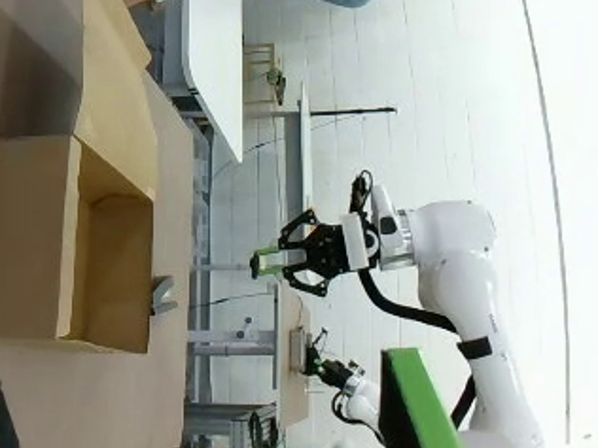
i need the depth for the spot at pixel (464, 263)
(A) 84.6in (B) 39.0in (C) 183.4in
B
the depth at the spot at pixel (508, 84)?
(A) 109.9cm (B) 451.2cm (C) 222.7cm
B
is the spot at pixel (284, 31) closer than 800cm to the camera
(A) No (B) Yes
B
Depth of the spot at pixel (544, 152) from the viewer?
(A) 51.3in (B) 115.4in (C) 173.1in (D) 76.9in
C
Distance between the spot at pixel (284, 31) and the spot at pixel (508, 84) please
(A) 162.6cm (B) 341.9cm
A
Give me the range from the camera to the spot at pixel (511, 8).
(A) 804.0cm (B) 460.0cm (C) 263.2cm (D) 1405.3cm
B
